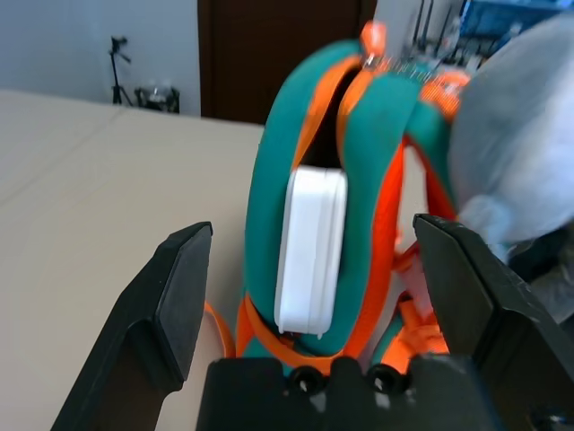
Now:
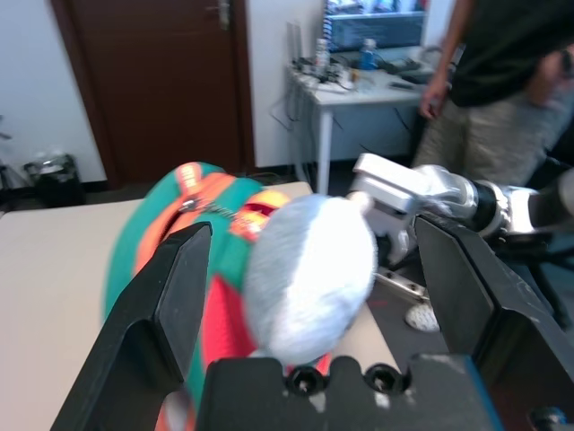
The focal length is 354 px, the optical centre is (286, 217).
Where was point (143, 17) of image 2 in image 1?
out of view
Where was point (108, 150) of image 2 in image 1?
[210, 92]
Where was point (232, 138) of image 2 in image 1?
hidden
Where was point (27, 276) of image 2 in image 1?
[142, 160]
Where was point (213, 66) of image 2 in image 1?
[332, 29]
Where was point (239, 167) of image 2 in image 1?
hidden
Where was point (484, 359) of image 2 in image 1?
on the gripper
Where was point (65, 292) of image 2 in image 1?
[174, 182]
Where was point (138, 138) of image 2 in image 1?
[240, 87]
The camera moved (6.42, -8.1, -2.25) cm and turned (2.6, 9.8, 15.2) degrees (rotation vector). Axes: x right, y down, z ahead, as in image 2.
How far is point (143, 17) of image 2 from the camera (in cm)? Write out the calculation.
Match in image 1: out of view, so can't triangulate
Depth by eye ≈ 186.2 cm
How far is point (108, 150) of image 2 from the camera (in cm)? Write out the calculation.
Match in image 1: (210, 92)
Lens distortion: small
Without the rotation = (210, 92) rotated by (-2.6, -9.8, -15.2) degrees = (116, 136)
Parallax in y = 136 − 150 = -14 px
Pixels from centre = 136 − 217 = -81 px
Depth = (focal length × move down − pixels from centre × move ahead) / parallax = (354 × (-8.1) − (-81) × (-2.25)) / (-14) = (-2867.4 − 182.25) / (-14) = -3049.65 / (-14) = 217.8 cm
